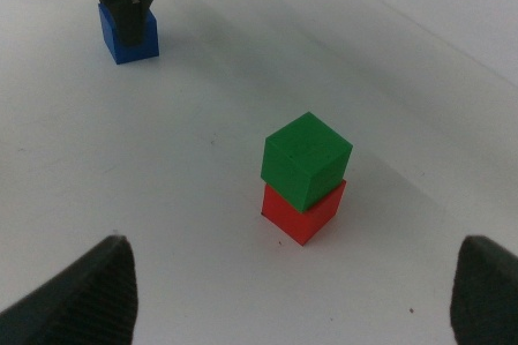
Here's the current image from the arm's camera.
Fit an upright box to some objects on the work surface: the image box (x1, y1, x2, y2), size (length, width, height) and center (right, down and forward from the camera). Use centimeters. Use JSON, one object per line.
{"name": "red cube", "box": [262, 180, 346, 246], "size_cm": [6.5, 3.3, 5.3], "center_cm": [3.6, 3.7, 45.2]}

